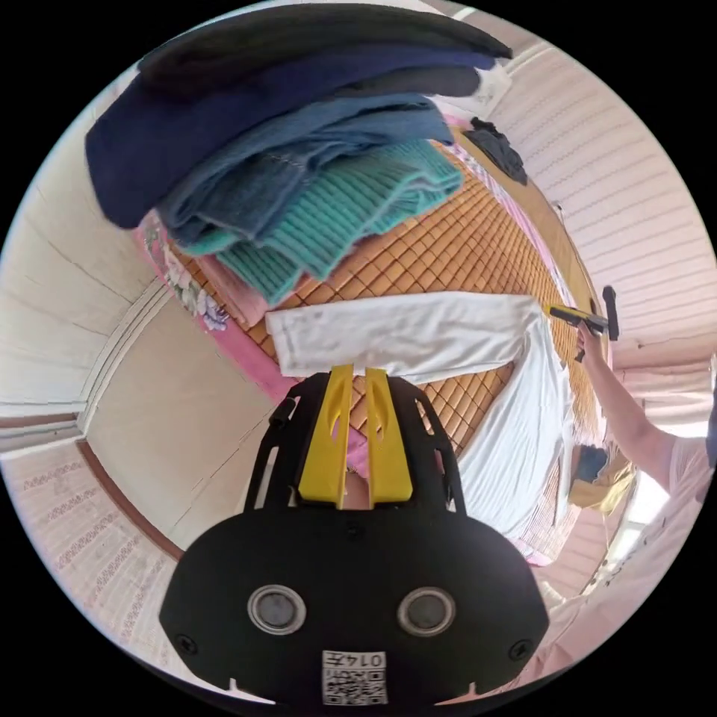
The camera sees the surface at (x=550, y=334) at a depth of twenty-one inches.
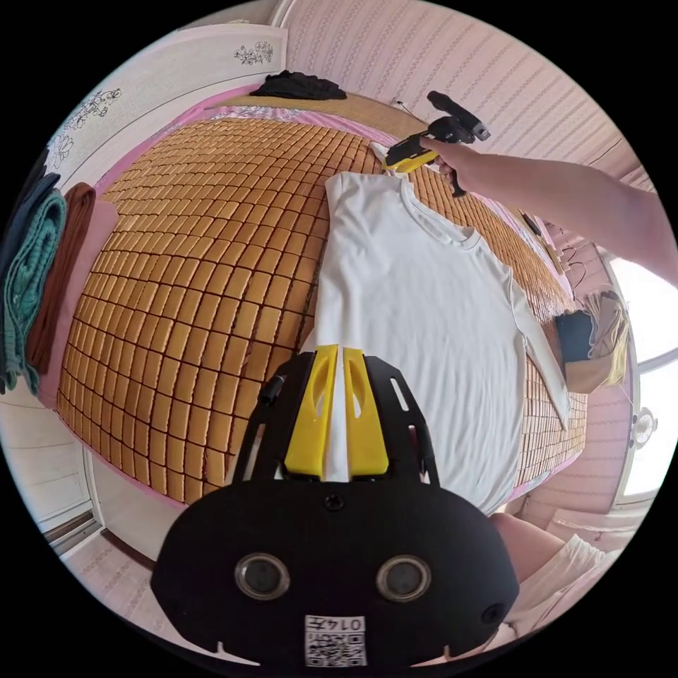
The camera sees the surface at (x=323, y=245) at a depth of eleven inches.
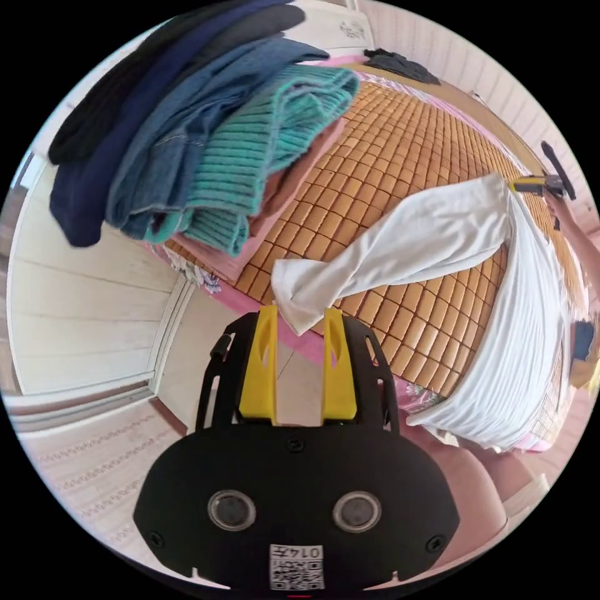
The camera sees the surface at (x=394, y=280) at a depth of ten inches.
